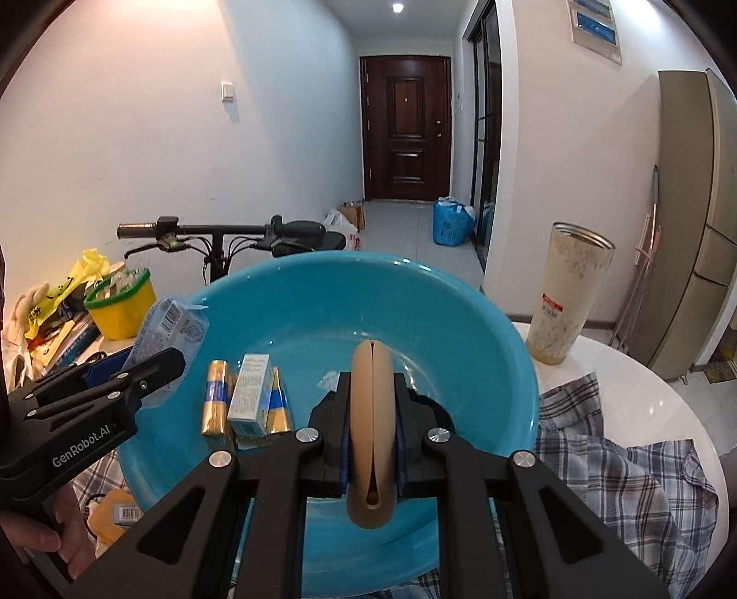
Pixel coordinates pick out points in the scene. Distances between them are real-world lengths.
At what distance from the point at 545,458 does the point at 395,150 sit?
13.057 ft

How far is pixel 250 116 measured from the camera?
1.06 metres

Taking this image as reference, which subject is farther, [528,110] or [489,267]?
[489,267]

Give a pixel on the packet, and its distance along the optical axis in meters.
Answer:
[172,330], 0.144 meters

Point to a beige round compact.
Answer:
(372, 414)

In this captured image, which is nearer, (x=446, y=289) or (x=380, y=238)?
(x=446, y=289)

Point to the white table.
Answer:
(653,382)

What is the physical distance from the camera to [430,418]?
91 mm

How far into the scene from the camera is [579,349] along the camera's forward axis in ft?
1.06

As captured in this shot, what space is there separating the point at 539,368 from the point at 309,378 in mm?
282

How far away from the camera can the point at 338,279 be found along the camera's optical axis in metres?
0.34

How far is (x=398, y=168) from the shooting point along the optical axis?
11.736 ft

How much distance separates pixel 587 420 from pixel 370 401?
0.26m

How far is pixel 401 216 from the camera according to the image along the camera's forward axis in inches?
128.23

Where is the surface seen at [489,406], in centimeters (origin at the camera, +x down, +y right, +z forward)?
(7.4, 9.2, 19.0)

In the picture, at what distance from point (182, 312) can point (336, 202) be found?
8.720 feet

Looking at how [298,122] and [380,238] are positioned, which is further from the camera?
[380,238]

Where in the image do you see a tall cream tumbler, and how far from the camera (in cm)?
(569, 295), 25.3 cm

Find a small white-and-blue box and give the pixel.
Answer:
[248,393]

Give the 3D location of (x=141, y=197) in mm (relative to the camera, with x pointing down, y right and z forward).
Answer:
(-339, -694, 612)

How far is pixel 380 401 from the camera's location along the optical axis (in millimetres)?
95

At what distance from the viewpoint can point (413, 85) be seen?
284.0cm
